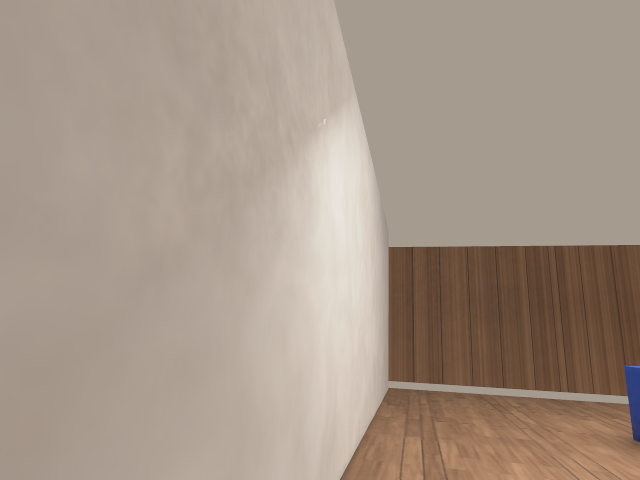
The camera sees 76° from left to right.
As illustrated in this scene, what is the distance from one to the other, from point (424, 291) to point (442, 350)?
87.7 centimetres

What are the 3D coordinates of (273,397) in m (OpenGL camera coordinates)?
(-0.107, -0.362, -0.935)

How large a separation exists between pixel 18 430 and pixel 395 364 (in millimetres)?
6022

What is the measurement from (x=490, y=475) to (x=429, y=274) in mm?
4385

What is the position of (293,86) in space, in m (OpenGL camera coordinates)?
(-0.073, 0.424, -1.125)

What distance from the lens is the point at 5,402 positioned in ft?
1.062

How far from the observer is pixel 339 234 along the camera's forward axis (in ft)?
5.892

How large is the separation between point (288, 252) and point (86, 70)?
700mm

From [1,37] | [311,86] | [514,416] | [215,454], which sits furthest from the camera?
[514,416]

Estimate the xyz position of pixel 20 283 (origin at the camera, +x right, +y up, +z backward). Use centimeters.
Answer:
(-24.8, -3.6, -33.7)

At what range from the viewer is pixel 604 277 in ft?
18.449

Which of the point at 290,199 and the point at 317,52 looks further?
the point at 317,52

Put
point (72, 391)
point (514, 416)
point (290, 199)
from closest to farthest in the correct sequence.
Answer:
point (72, 391)
point (290, 199)
point (514, 416)

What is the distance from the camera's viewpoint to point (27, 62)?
346mm

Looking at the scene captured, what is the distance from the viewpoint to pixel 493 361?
5.685 m

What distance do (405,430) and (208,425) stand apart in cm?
245.4

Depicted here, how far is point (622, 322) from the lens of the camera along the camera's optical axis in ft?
17.884

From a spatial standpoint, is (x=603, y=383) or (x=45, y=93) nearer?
(x=45, y=93)

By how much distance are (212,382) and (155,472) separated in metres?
0.162

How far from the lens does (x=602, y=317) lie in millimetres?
5516

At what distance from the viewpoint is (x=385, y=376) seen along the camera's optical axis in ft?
14.645

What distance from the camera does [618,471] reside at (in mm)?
2033

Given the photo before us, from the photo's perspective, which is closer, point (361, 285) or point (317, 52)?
point (317, 52)
